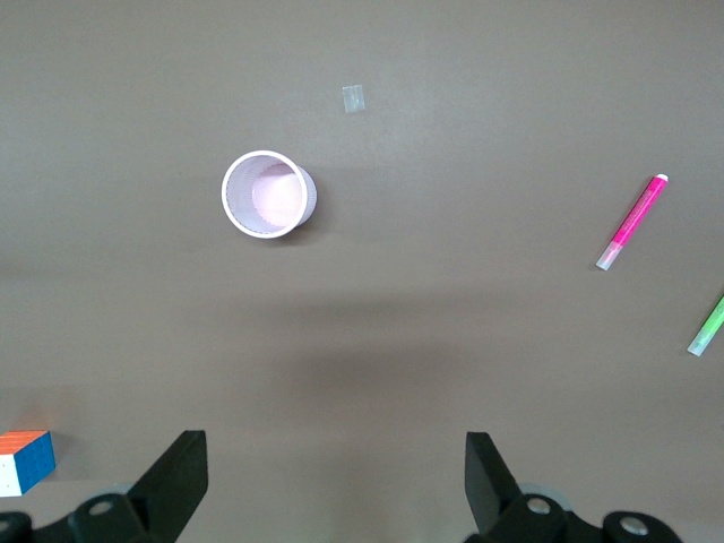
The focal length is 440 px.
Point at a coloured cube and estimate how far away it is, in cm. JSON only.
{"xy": [25, 462], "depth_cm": 57.9}
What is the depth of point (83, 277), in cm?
57.1
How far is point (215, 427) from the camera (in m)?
0.61
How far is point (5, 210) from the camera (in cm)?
55.5
